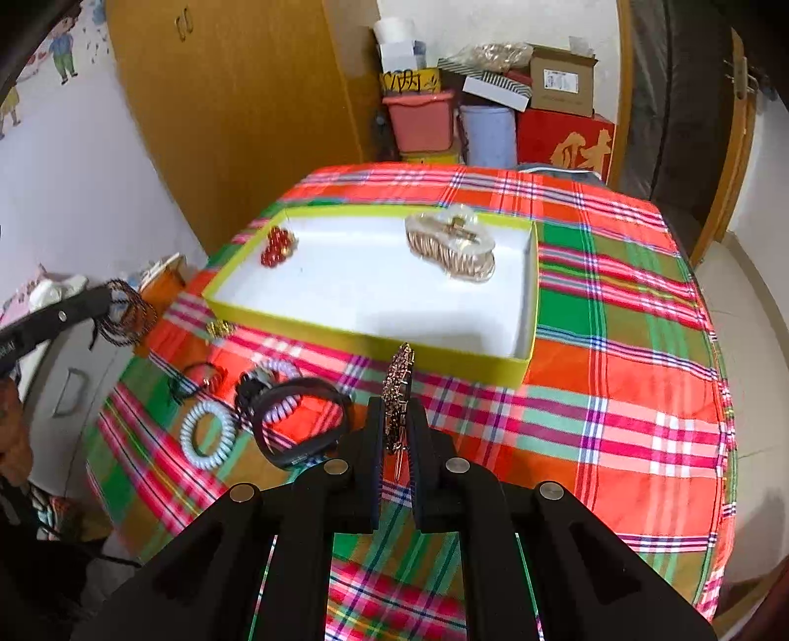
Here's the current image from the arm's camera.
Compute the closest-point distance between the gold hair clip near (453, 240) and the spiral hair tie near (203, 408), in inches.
7.8
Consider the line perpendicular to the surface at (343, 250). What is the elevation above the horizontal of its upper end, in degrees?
89
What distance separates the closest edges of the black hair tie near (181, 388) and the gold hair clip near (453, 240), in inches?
7.6
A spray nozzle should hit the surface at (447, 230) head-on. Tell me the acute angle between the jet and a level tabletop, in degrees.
83
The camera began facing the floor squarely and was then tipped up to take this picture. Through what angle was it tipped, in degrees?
41
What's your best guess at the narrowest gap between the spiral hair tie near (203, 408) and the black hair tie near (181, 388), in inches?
0.5
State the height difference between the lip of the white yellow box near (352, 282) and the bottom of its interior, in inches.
1.1
